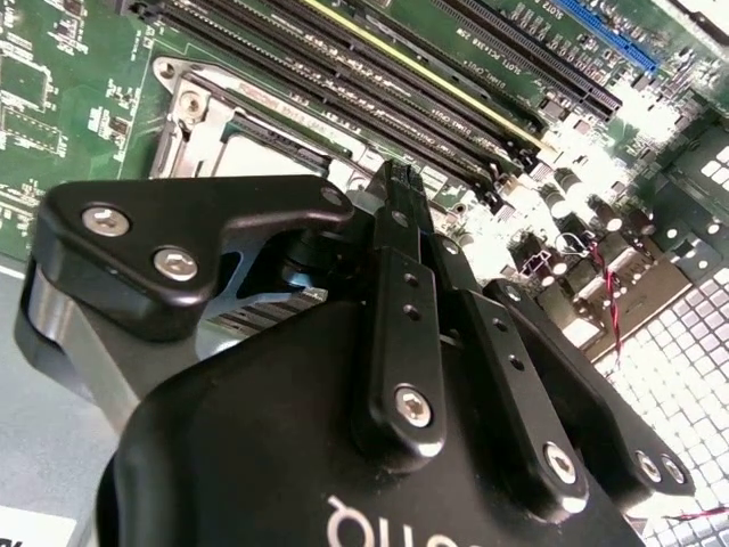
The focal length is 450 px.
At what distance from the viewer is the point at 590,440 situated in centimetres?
9.7

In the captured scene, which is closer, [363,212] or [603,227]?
[363,212]

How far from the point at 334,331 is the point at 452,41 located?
0.402ft

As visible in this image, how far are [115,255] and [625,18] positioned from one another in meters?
0.14

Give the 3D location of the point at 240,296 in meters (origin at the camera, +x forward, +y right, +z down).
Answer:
(0.108, -0.029, 0.006)

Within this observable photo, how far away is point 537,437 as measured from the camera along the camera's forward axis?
0.07 m

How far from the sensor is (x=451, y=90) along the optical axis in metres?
0.17

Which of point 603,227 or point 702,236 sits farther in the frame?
point 603,227

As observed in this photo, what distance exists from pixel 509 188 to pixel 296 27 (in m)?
0.10

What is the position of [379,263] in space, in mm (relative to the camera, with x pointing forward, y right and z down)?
(101, 4, -2)

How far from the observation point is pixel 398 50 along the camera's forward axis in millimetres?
158

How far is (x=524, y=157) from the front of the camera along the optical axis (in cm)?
16.9

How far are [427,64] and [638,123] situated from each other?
89 mm

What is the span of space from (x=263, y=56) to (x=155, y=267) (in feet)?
0.36

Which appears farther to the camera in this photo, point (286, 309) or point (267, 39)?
point (286, 309)

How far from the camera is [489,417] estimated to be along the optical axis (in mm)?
82

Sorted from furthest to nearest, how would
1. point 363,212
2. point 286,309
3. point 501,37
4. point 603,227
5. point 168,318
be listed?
point 286,309, point 603,227, point 501,37, point 363,212, point 168,318

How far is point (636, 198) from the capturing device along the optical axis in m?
0.20

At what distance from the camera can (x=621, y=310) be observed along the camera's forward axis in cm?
20.4

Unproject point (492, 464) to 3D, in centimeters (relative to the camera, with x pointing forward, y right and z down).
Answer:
(7.6, 2.2, 3.2)

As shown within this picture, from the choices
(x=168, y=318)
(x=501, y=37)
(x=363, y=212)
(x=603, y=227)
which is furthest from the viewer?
(x=603, y=227)

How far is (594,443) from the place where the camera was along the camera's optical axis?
0.10 m

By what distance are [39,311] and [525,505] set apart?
8.8cm
